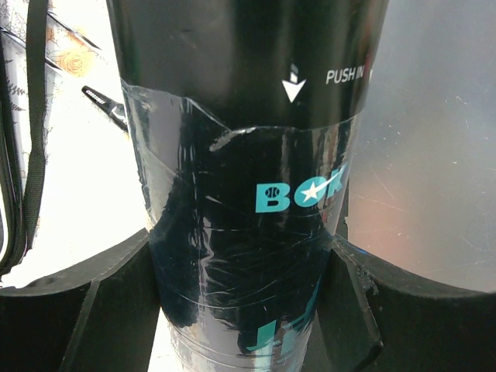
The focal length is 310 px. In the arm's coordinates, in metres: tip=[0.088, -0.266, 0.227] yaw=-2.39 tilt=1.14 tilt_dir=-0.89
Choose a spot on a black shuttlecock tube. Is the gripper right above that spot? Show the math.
Black shuttlecock tube: at (245, 92)
Spot straight below the gripper: (239, 225)
Gap right in the picture ≈ -0.014 m
Gap up in the picture ≈ 0.010 m
Picture right, in the arm's axes = (cos(yaw), sin(yaw)) = (cos(-2.39), sin(-2.39)) = (-0.731, -0.683)
Picture up, in the arm's axes = (-sin(yaw), cos(yaw)) = (0.683, -0.731)
Move = gap right · picture right + gap up · picture up = -0.014 · (-0.731, -0.683) + 0.010 · (0.683, -0.731) = (0.017, 0.002) m
New position = tip + move = (0.088, -0.266) + (0.017, 0.002) = (0.105, -0.264) m
Distance to move = √(0.017² + 0.002²) = 0.017 m
Lined up (within 0.02 m)? 0.017 < 0.02, so yes
